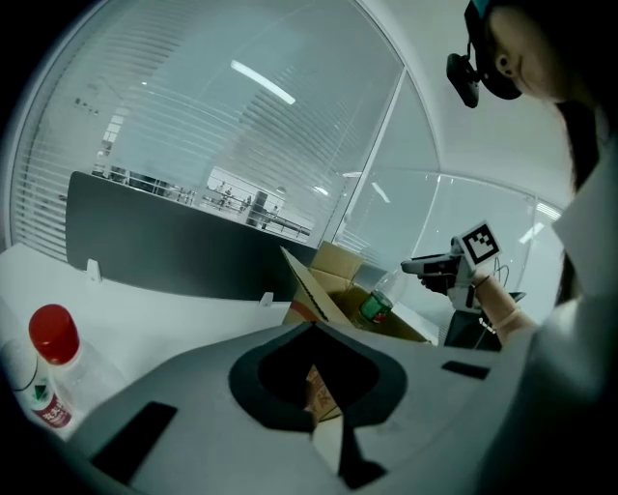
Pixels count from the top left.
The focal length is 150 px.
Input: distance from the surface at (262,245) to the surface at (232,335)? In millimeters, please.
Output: 262
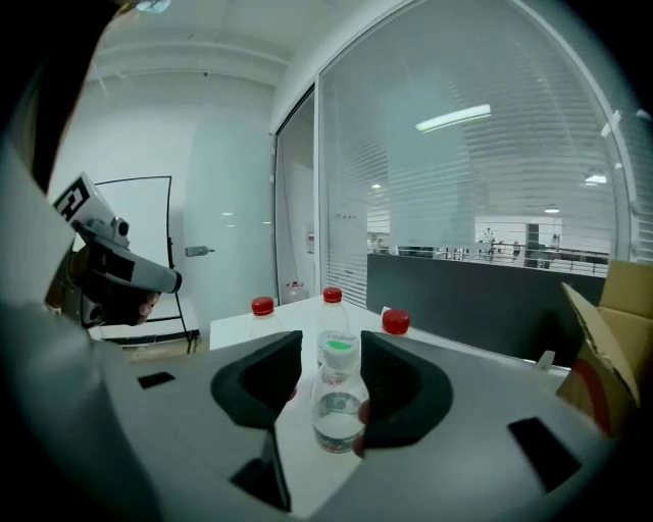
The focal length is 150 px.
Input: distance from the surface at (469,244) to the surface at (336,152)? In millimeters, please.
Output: 780
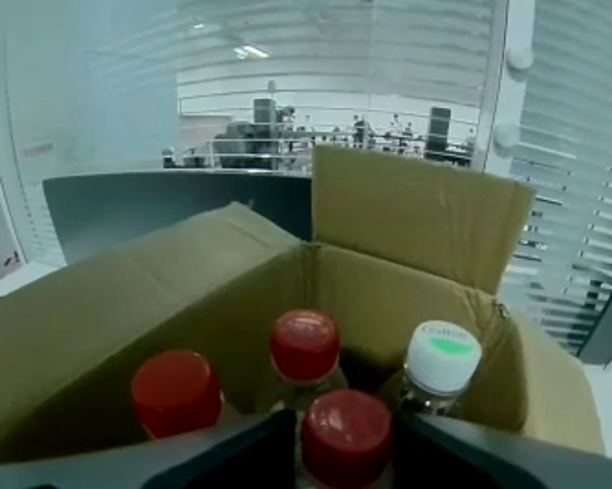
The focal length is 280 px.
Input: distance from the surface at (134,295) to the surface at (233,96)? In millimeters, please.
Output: 359
